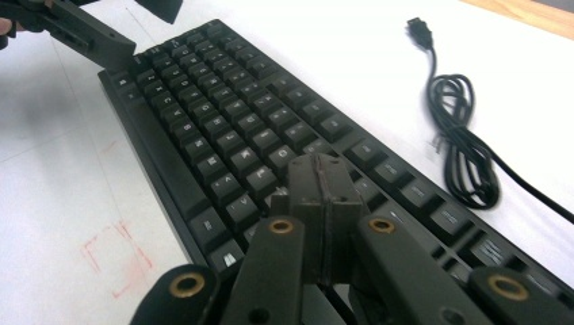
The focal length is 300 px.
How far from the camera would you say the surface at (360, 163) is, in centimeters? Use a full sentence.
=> Looking through the camera, the surface at (360, 163) is about 17.1 centimeters away.
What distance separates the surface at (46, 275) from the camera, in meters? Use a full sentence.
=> The camera sees the surface at (46, 275) at a depth of 0.167 meters.
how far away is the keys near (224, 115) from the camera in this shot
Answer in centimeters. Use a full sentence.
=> The camera is separated from the keys near (224, 115) by 21.2 centimeters.
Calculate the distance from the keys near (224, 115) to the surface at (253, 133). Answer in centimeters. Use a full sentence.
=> Taking depth into account, the keys near (224, 115) and the surface at (253, 133) are 3.2 centimeters apart.
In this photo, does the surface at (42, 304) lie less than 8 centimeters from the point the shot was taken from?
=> Nope.
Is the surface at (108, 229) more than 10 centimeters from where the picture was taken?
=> Yep.
